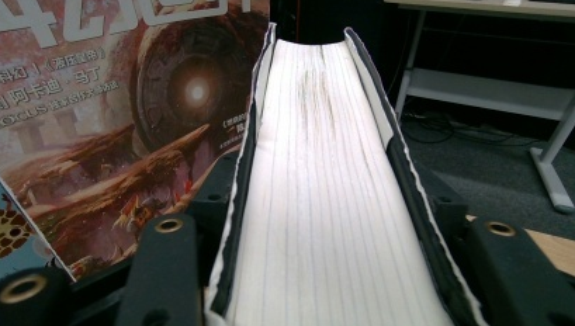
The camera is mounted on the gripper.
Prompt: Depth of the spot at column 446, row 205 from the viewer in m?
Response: 0.074

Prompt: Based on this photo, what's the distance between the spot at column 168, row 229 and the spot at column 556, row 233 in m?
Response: 1.560

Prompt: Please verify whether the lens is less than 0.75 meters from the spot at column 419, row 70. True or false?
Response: false

